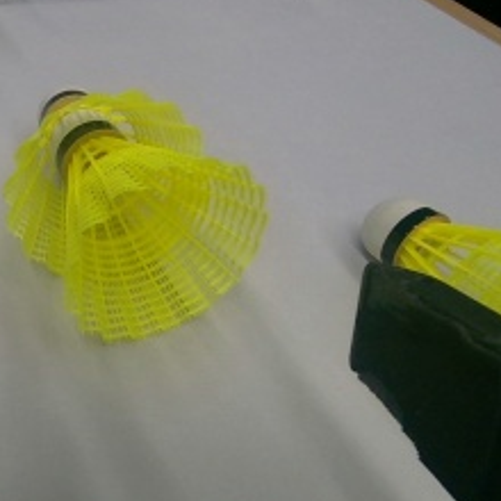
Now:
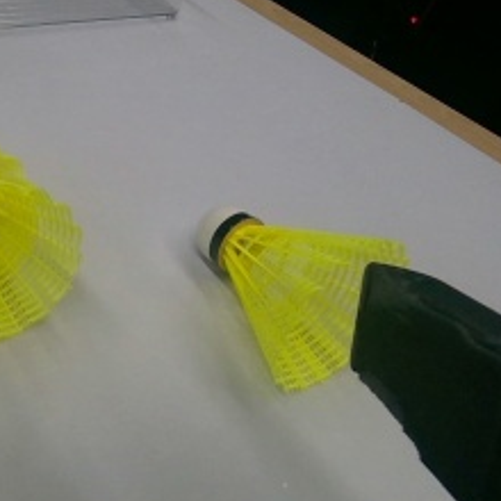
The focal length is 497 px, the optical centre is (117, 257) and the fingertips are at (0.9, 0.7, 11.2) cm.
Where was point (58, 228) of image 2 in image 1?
[234, 213]
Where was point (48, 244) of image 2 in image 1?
[217, 230]
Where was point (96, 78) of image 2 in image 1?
[230, 47]
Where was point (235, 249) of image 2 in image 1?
[420, 248]
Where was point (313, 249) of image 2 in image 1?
out of view
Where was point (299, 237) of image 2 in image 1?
out of view
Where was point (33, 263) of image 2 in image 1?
[194, 249]
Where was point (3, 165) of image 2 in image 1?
[170, 135]
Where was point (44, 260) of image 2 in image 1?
[208, 247]
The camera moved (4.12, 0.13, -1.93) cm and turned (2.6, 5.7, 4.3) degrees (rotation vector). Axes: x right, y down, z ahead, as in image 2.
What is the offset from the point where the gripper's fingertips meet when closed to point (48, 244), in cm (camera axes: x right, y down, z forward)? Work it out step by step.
Same point in image 1: (217, 230)
Lens distortion: small
Corrected for the turn = (217, 230) rotated by (-2.6, -5.7, -4.3) degrees = (165, 247)
Disparity in x = 165 - 48 = 117 px
Pixels from centre = 165 - 117 = 48 px
Depth = (focal length × move right - pixels from centre × move ahead) / disparity = (497 × 4.12 - 48 × (-1.93)) / 117 = (2047.64 - (-92.64)) / 117 = 2140.28 / 117 = 18.3 cm
Right of the camera = (x - centre x) × depth / focal length = (48 - 117) × 18.3 / 497 = -2.5 cm
Down from the camera = (y - centre y) × depth / focal length = (244 - 257) × 18.3 / 497 = -0.5 cm
From the fingertips = (right, down, depth) - fingertips = (-2.5, -0.5, 18.3) - (0.9, 0.7, 11.2) = (-3.4, -1.2, 7.1) cm
If I closed now, would that point be between the fingertips? no
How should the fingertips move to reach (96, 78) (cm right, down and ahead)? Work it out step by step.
Same point in image 1: (230, 47)
Lens distortion: small
Corrected for the turn = (230, 47) rotated by (-2.6, -5.7, -4.3) degrees = (163, 70)
Disparity in x = 163 - 96 = 67 px
Pixels from centre = 163 - 117 = 46 px
Depth = (focal length × move right - pixels from centre × move ahead) / disparity = (497 × 4.12 - 46 × (-1.93)) / 67 = (2047.64 - (-88.78)) / 67 = 2136.42 / 67 = 31.9 cm
Right of the camera = (x - centre x) × depth / focal length = (96 - 117) × 31.9 / 497 = -1.3 cm
Down from the camera = (y - centre y) × depth / focal length = (78 - 257) × 31.9 / 497 = -11.5 cm
From the fingertips = (right, down, depth) - fingertips = (-1.3, -11.5, 31.9) - (0.9, 0.7, 11.2) = (-2.2, -12.2, 20.7) cm
If I closed now, would that point be between the fingertips? no
